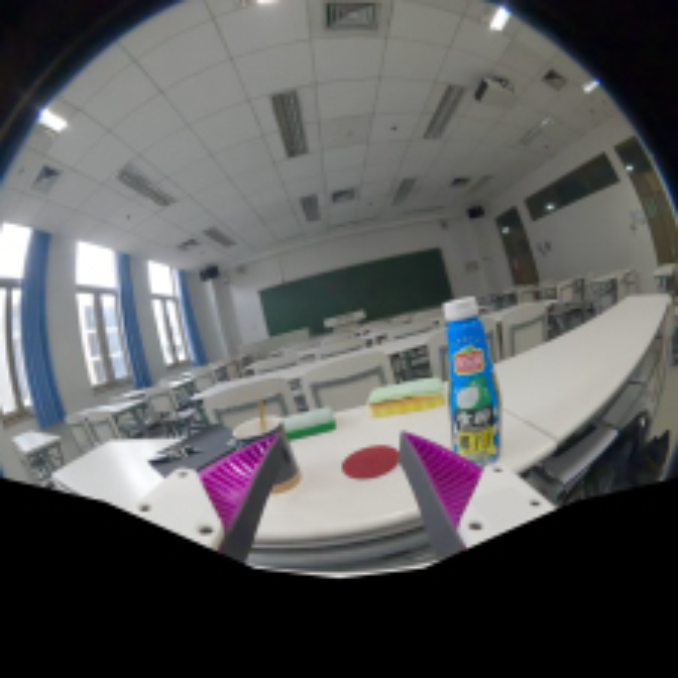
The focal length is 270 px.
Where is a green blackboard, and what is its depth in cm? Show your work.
Position in the image: (349, 295)
Endpoints: (263, 314), (447, 274)
Size in the image = sqrt((447 - 263)^2 + (314 - 274)^2) = 188 px
Physical size ≈ 448.4 cm
Distance from the camera = focal length * physical size / size in the image = 270 * 448.4 / 188 = 644.0 cm
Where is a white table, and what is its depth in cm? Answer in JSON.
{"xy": [334, 510], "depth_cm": 26.3}
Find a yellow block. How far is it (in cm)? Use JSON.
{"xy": [404, 401], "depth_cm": 50.5}
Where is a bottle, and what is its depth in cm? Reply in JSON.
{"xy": [467, 379], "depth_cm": 25.4}
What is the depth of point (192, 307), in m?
5.580
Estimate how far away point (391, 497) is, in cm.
26.1
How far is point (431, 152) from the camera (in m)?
2.796
